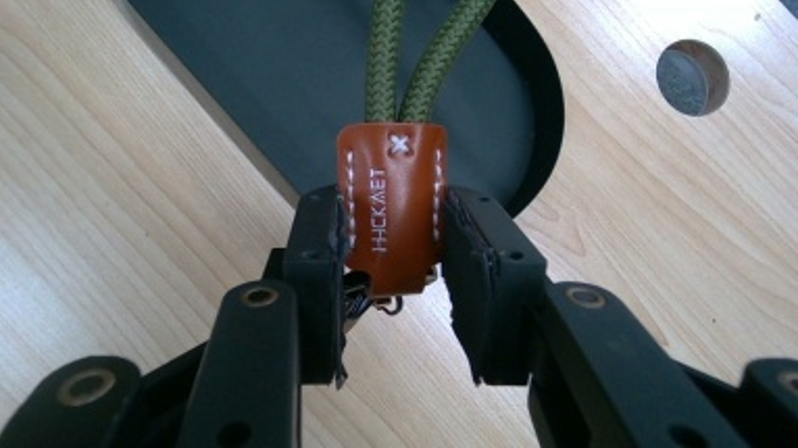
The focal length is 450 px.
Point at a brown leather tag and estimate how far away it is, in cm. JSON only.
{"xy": [390, 153], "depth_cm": 9.3}
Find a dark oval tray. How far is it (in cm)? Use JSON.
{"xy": [257, 11], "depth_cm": 25.7}
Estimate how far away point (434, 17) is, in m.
0.266
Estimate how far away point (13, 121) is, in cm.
23.9
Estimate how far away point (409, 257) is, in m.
0.096
